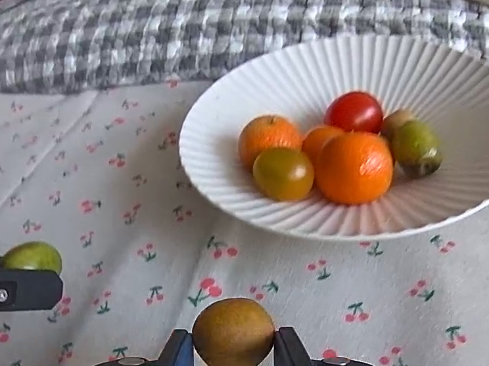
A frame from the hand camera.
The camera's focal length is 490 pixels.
<question>Which side of the frame, right or left, would you cut away to lose the brown fruit located at [232, 332] while keeping the green fruit located at [31, 256]?</question>
<answer>right</answer>
<question>If this photo were flipped left-to-right, would the green fruit located at [31, 256] be to the right or left of the brown fruit located at [232, 332]?</question>
<answer>right</answer>
<question>When a scanner sweeps this picture from top to bottom, does it reach the brown fruit located at [232, 332] earlier than the green fruit located at [31, 256]?</question>
<answer>no</answer>
<question>Which would a lidar pulse from the camera bounce back from sooner: the green fruit located at [31, 256] or the brown fruit located at [232, 332]?</question>
<answer>the brown fruit</answer>
<question>If the brown fruit located at [232, 332] and the green fruit located at [31, 256] were slid sideways until both sat on one line of sight from the camera, which would be hidden behind the other, the brown fruit located at [232, 332] or the green fruit located at [31, 256]?</question>
<answer>the green fruit</answer>
